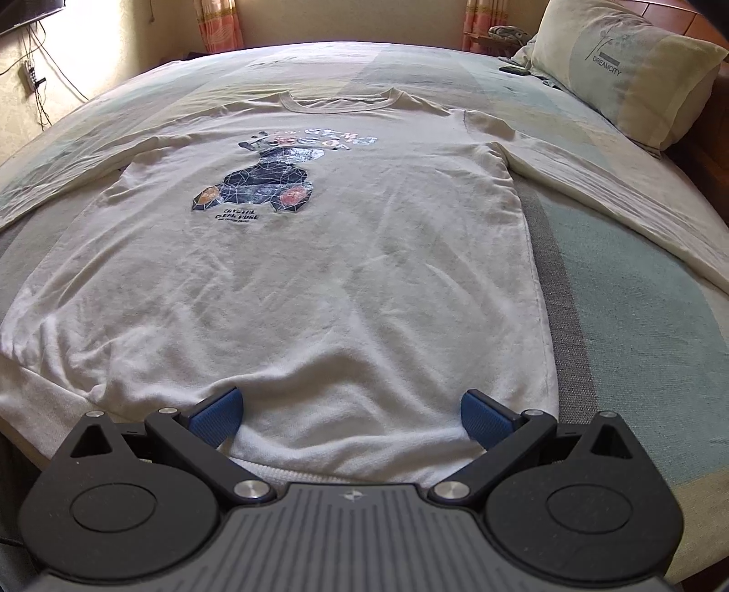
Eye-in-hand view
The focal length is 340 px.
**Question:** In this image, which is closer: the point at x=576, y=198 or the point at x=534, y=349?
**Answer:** The point at x=534, y=349.

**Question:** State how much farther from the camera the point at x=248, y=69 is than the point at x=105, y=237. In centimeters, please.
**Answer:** Roughly 42.0 centimetres.

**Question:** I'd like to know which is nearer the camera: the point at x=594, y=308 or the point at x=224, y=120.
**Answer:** The point at x=594, y=308.

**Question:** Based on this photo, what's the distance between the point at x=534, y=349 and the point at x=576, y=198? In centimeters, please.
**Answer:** Roughly 20.0 centimetres.

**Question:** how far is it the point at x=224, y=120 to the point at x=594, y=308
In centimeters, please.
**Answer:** Roughly 48.4 centimetres.

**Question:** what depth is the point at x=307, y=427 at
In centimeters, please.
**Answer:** Roughly 13.8 centimetres.

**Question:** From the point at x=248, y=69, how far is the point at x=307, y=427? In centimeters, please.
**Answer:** Roughly 86.3 centimetres.

